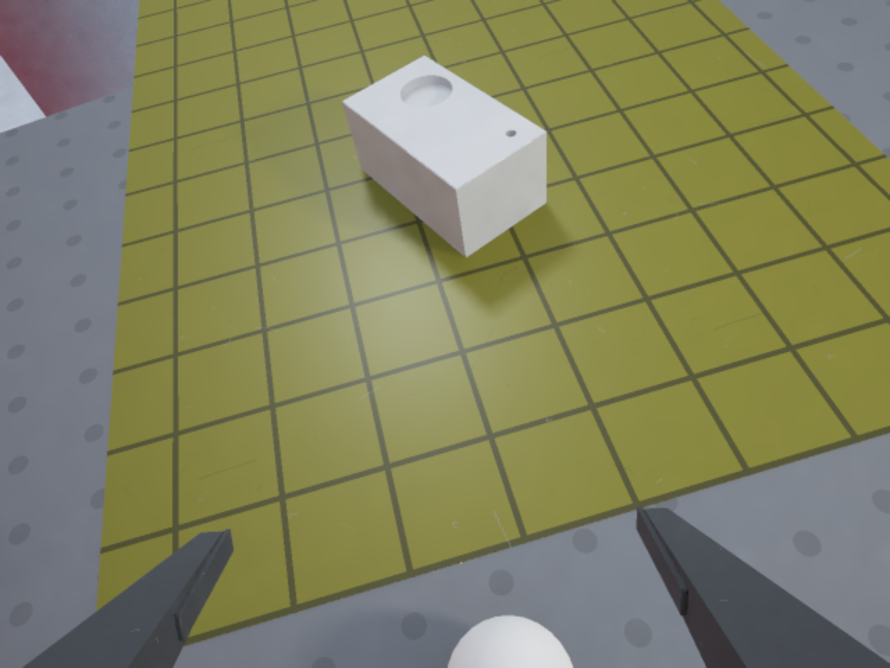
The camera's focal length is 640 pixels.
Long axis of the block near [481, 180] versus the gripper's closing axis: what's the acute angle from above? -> About 54°.
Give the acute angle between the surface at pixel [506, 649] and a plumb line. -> About 67°.
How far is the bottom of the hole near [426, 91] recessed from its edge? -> About 0.2 in.
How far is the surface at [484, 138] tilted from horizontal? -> About 0°.
